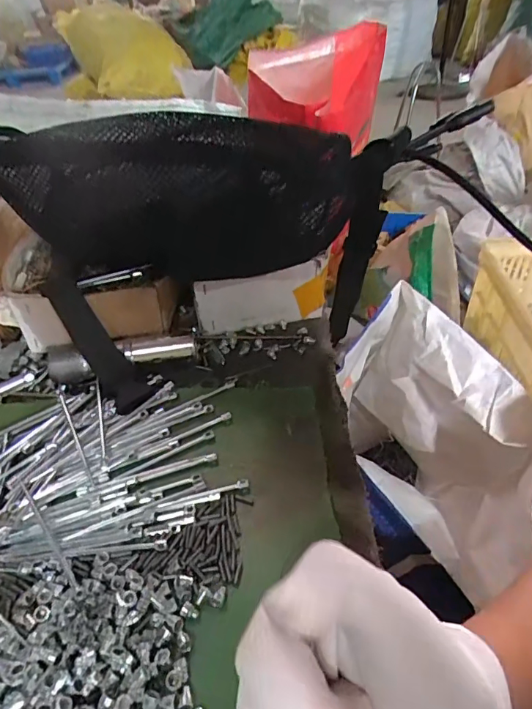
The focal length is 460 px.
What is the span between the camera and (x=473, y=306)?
804 mm

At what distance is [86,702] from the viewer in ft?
0.714

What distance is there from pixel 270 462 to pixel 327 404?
7.0cm

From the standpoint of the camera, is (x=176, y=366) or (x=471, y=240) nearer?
(x=176, y=366)

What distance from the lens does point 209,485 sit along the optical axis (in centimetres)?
30.5

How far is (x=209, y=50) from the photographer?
202.1cm

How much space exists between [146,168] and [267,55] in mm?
557

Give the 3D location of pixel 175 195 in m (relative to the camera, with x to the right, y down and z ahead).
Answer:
(-0.072, -0.126, 0.363)

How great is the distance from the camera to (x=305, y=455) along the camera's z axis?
323 millimetres

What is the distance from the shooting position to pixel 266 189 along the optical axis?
352mm

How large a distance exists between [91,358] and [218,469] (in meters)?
0.136

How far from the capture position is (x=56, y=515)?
29.1 centimetres

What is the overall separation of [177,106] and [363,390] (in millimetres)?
508

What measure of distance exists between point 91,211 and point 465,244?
42.73 inches

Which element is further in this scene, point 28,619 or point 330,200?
point 330,200

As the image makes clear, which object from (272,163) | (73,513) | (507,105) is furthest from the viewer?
(507,105)

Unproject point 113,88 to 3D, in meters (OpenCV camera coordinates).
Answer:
(-0.584, -1.024, 1.758)

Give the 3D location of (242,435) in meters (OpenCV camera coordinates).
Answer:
(-0.017, 0.060, 0.338)

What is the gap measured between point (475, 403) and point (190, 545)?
0.418 meters

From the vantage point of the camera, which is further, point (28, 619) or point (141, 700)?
point (28, 619)

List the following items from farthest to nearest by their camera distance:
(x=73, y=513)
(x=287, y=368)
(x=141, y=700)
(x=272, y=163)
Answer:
(x=287, y=368) > (x=272, y=163) > (x=73, y=513) > (x=141, y=700)

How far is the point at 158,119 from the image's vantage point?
32.0 cm

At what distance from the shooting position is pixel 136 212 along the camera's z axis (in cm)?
37.9
